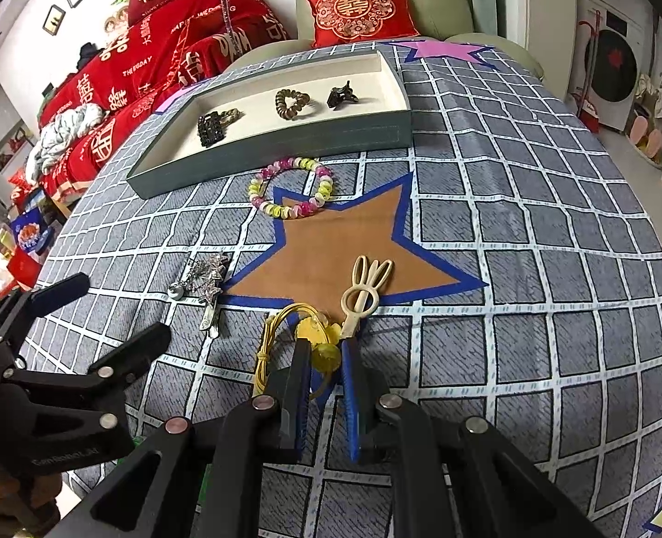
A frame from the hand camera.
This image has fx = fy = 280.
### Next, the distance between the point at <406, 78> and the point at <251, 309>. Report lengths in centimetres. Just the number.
34.0

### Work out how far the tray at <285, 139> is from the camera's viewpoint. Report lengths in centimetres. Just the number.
21.3

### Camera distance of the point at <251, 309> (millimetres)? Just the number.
164

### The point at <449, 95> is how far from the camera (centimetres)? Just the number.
25.5

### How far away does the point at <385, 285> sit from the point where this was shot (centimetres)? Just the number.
15.5

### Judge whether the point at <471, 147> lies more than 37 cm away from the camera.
No.

